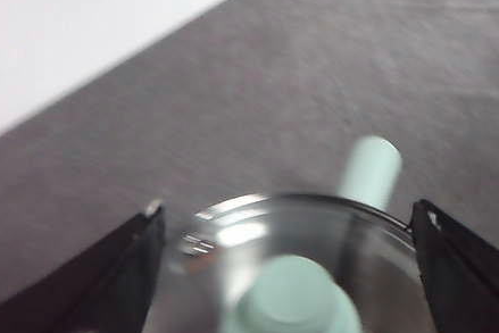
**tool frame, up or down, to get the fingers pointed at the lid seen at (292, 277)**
Down.

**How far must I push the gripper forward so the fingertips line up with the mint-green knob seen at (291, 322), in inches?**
~1.2 inches.

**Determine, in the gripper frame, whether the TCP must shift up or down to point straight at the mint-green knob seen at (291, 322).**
Down.

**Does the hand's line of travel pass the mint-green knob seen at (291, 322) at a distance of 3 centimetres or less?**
No.

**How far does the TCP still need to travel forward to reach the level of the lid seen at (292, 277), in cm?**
~4.4 centimetres.

